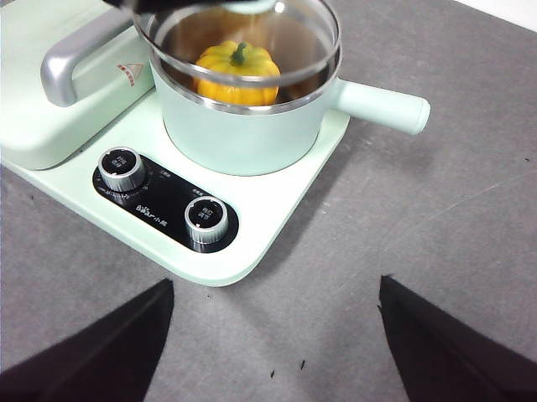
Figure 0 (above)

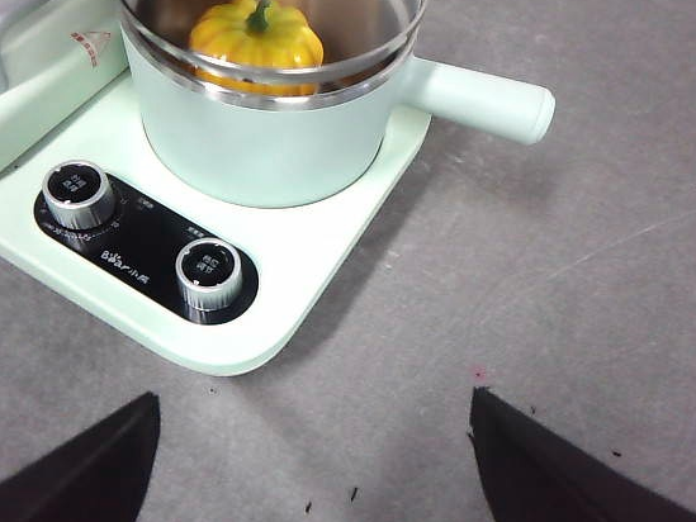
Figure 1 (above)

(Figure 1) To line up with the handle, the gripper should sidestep right.
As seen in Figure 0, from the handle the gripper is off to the left.
